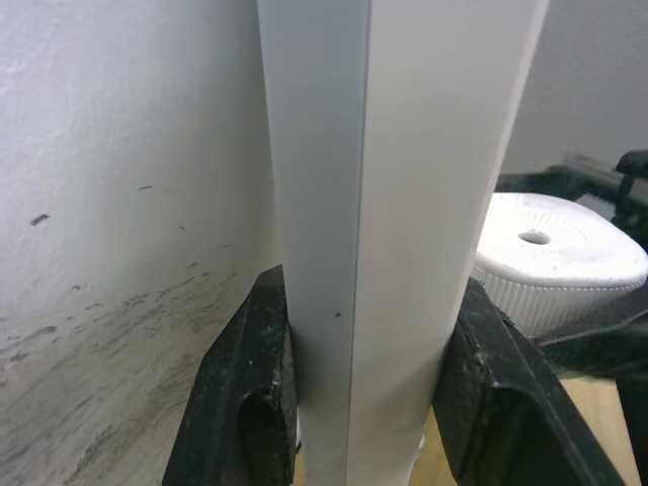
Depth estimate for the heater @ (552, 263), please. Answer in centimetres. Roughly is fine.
10cm
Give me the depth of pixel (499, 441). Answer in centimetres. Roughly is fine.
6cm
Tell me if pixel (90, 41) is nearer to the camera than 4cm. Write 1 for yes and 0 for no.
0
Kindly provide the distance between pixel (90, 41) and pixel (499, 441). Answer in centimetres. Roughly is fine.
9cm
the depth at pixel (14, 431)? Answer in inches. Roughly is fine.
3in
